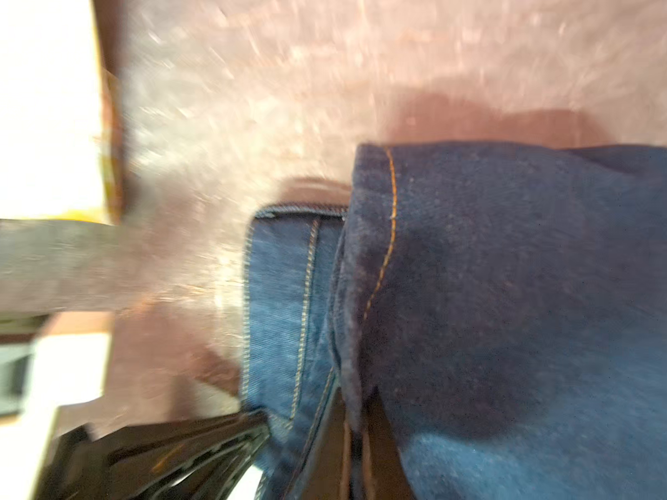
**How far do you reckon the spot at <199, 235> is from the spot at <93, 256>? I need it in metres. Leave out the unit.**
0.091

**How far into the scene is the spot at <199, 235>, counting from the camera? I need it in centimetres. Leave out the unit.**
21.8

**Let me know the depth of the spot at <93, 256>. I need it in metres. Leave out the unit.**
0.235

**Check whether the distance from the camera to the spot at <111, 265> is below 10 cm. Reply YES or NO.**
NO.

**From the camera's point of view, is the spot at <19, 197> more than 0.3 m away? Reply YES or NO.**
NO.

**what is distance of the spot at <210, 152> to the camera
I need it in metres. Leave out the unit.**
0.220

